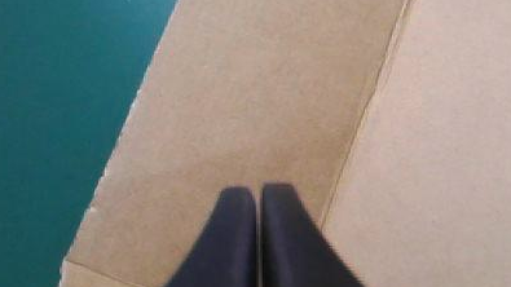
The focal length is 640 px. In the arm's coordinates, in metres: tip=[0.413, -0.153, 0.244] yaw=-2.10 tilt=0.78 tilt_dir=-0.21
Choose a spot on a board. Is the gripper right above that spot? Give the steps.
Board: at (489, 111)
Going straight down, the gripper lands at: (380, 273)
Offset right in the image ≈ 0.053 m
Offset up in the image ≈ 0.064 m
Image right, in the arm's axes = (cos(yaw), sin(yaw)) = (cos(-2.10), sin(-2.10)) = (-0.505, -0.863)
Image up, in the arm's axes = (-sin(yaw), cos(yaw)) = (0.863, -0.505)
Move = offset right × image right + offset up × image up = 0.053 × (-0.505, -0.863) + 0.064 × (0.863, -0.505) = (0.028, -0.078) m
New position = tip + move = (0.413, -0.153) + (0.028, -0.078) = (0.441, -0.231) m
Length of the move = √(0.028² + (-0.078)²) = 0.083 m
Lined up (within 0.02 m)? 0.083 ≥ 0.02, so no
